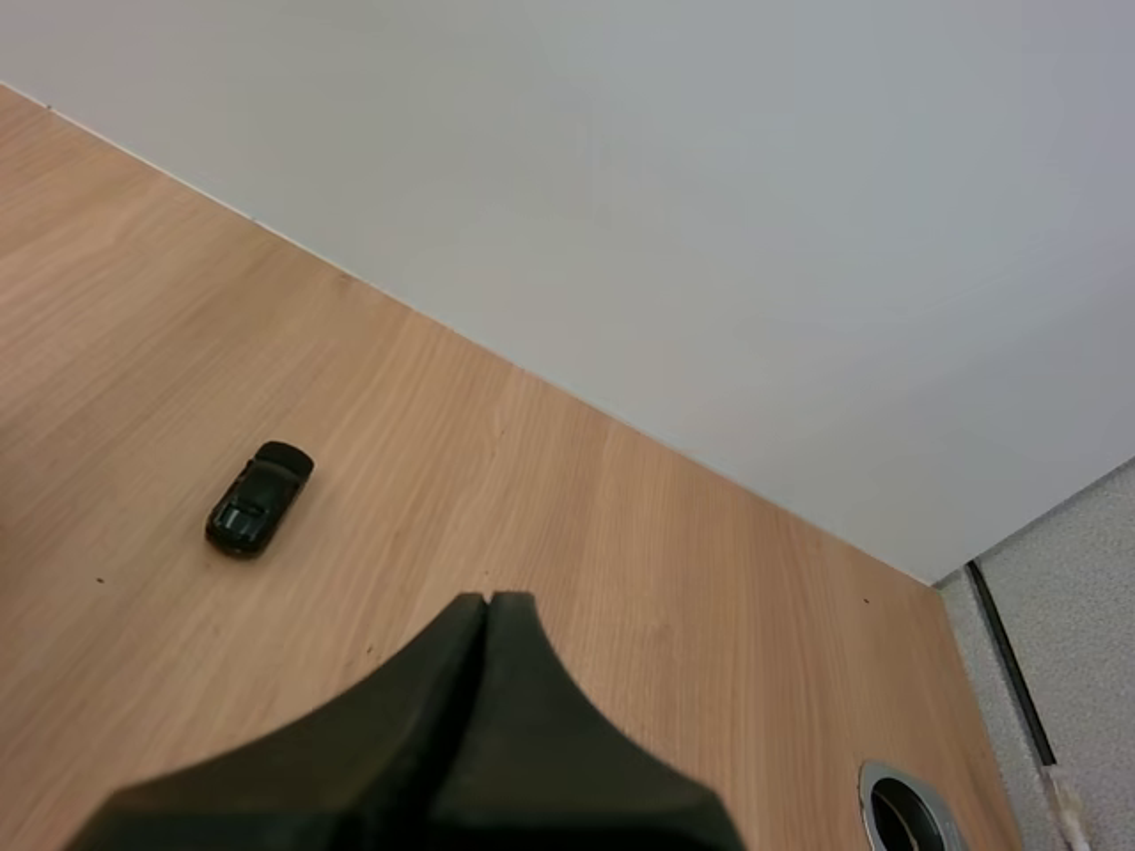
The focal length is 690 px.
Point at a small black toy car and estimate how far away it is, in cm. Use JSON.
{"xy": [245, 518], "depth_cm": 30.4}
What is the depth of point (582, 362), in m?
0.500
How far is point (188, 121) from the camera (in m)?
0.433
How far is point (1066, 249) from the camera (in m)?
0.403
